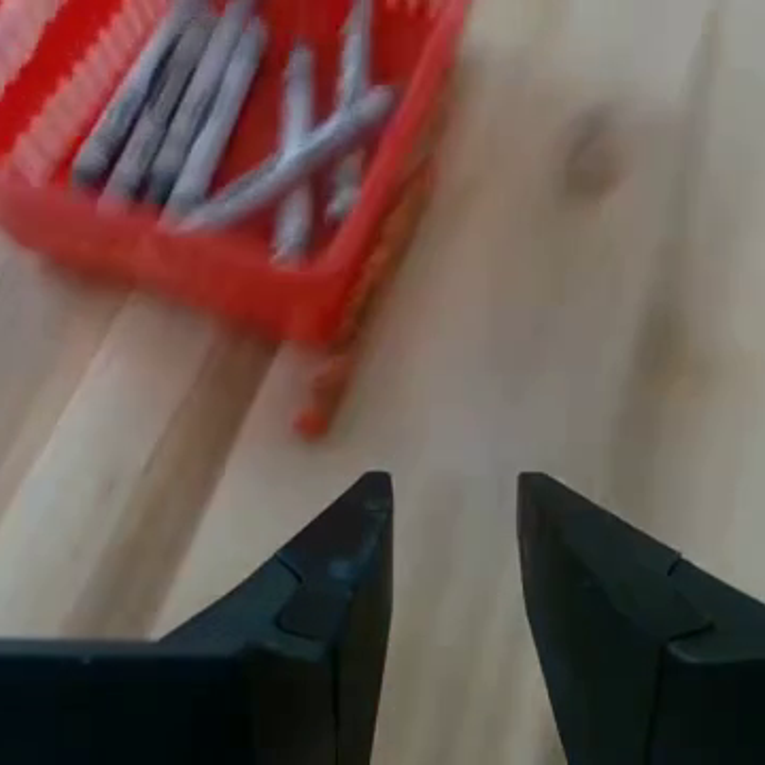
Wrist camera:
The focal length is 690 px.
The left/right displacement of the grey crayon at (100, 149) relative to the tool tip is 3.7 in left.
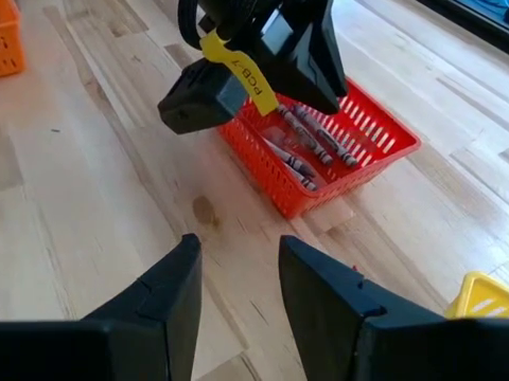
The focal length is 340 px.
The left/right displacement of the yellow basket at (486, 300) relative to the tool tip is 5.7 in right.
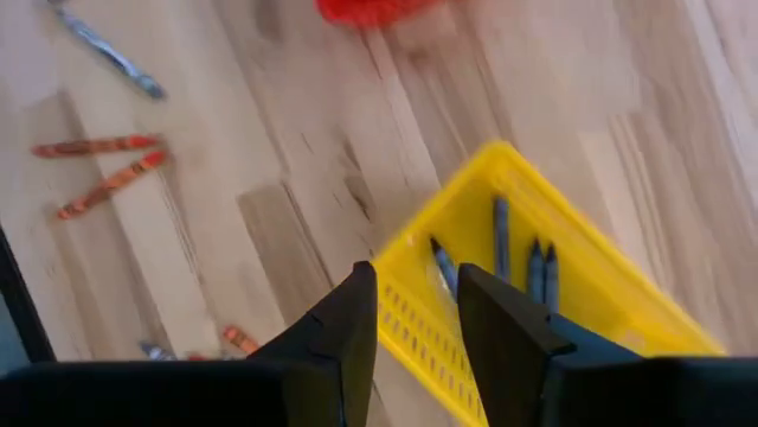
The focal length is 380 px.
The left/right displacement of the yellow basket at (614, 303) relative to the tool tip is 5.0 in right.
